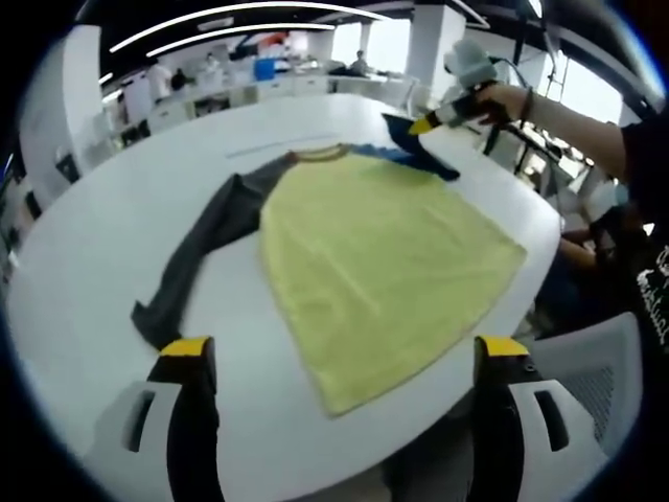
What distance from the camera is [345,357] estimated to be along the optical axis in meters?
0.180

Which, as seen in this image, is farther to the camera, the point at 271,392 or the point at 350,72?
the point at 350,72

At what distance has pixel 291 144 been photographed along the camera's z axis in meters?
0.469

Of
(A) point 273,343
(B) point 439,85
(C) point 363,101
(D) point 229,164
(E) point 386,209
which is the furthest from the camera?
(B) point 439,85

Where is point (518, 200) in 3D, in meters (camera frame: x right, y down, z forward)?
(0.436, -0.114, 0.413)

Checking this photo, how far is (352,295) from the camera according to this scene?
22.4 cm

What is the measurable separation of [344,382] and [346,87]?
309.9 centimetres

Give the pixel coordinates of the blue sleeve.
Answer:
[418, 157]

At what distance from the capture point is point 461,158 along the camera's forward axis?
52.5 cm

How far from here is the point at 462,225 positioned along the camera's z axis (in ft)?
1.034

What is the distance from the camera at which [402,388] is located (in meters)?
0.162

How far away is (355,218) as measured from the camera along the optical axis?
0.995 ft

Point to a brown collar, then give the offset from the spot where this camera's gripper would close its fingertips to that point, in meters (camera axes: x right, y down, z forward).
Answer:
[322,154], offset (-0.039, -0.239, 0.303)

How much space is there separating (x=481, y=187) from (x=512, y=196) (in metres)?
0.109

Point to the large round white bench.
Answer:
(94, 272)

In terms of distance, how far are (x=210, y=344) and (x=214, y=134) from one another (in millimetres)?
680

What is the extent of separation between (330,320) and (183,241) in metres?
0.218

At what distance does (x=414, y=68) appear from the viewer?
319.8cm

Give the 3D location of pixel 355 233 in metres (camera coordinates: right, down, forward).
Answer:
(0.017, -0.016, 0.283)

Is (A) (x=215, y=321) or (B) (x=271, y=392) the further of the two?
(A) (x=215, y=321)
